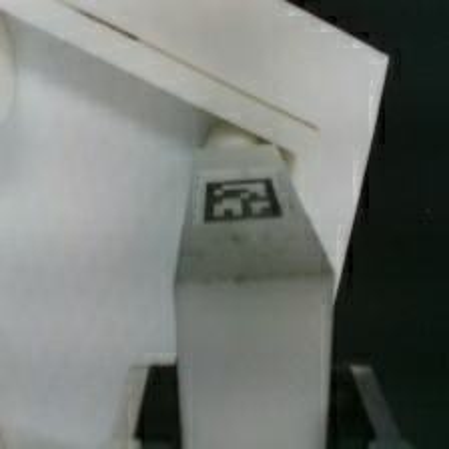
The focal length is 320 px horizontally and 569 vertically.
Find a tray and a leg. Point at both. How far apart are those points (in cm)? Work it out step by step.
Tray: pixel (121, 221), depth: about 15.7 cm
Leg: pixel (249, 281), depth: about 5.9 cm
Gap across the image: about 5.7 cm
Depth gap = 15.7 - 5.9 = 9.8 cm
Distance = sqrt(gap across the image^2 + depth gap^2) = sqrt(5.7^2 + 9.8^2) = 11.3 cm
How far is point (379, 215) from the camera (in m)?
0.162
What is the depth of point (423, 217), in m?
0.163
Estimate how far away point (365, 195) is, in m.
0.160
